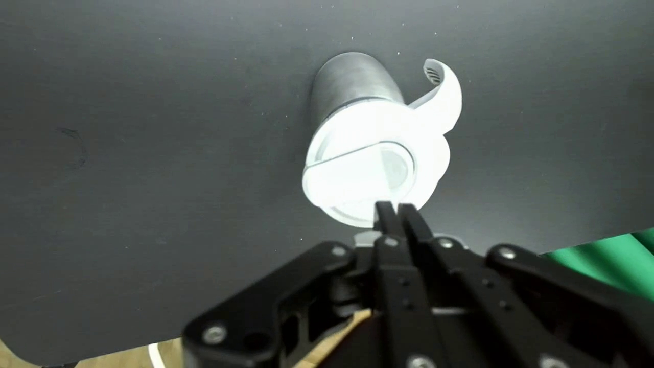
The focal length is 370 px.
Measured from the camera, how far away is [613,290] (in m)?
0.104

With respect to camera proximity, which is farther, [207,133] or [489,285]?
[207,133]

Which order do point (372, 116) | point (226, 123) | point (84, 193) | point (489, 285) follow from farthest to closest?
1. point (84, 193)
2. point (226, 123)
3. point (372, 116)
4. point (489, 285)

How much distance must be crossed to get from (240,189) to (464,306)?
0.444 m

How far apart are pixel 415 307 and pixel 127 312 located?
0.649 m

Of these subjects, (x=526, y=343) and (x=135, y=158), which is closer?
(x=526, y=343)

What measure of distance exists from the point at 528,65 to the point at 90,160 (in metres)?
0.559

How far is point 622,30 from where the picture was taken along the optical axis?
0.429 m

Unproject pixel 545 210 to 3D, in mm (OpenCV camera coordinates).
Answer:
(309, 35, 535)

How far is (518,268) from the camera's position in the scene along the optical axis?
114 mm

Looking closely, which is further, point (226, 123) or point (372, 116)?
point (226, 123)

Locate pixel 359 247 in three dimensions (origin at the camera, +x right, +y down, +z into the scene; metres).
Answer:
(0.011, 0.022, 0.134)

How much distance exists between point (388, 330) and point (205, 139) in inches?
17.44

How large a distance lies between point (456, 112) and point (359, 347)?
203 millimetres

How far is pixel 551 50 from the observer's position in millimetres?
437

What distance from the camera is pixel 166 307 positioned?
0.607 m

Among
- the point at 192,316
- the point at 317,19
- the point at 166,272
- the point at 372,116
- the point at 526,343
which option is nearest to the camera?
the point at 526,343

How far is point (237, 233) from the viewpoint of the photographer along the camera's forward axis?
54.5 centimetres

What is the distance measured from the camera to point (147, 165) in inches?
19.44

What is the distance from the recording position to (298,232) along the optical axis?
545 millimetres

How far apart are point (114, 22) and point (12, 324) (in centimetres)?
53.3

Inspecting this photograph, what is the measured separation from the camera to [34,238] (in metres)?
0.542

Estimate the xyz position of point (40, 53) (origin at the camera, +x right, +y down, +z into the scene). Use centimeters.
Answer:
(-33.0, -15.1, 42.9)
